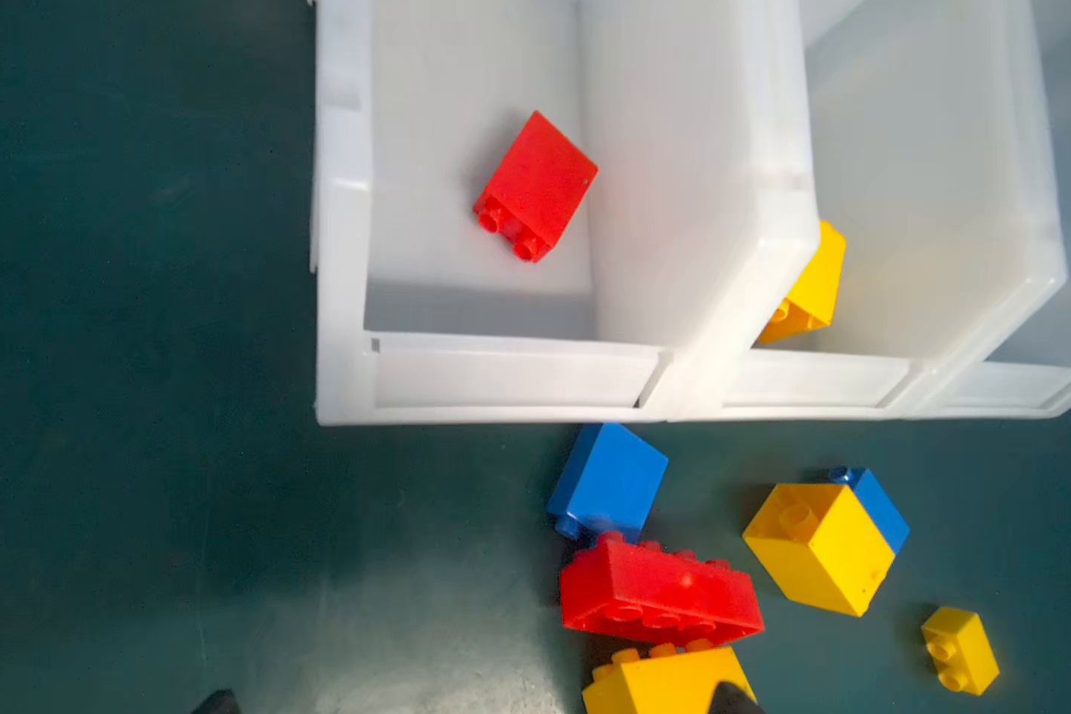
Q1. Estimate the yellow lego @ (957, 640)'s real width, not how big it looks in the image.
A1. 1.1 in

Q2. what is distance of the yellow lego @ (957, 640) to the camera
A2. 9.4 in

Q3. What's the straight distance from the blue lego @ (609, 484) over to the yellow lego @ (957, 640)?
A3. 8.1 in

